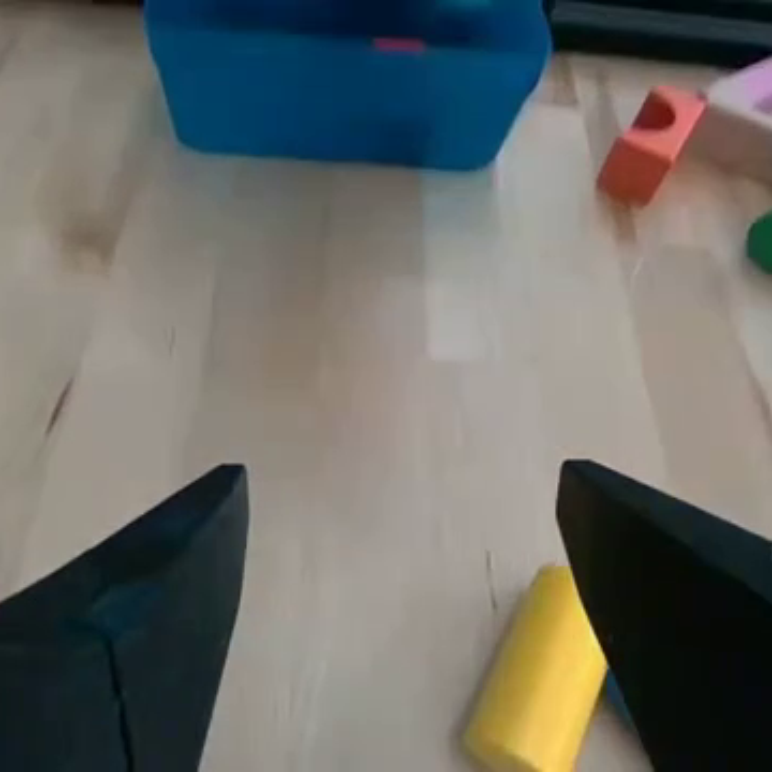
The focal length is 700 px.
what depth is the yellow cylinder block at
7.8 inches
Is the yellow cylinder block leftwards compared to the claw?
No
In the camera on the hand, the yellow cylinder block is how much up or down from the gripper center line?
Down 3.7 inches
